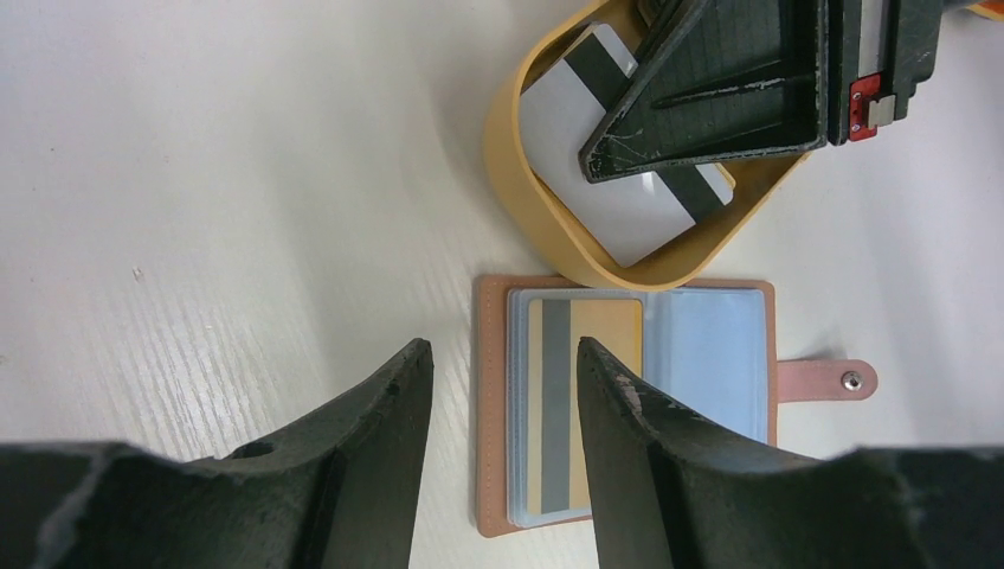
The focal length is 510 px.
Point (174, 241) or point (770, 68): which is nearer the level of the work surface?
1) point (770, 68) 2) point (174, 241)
2)
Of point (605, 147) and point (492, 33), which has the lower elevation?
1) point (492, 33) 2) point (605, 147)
1)
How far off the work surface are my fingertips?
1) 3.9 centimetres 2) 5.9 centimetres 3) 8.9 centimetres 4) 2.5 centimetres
2)
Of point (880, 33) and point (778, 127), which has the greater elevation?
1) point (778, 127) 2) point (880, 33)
2)
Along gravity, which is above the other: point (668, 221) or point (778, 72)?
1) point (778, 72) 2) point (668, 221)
1)
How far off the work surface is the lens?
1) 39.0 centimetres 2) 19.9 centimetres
2)
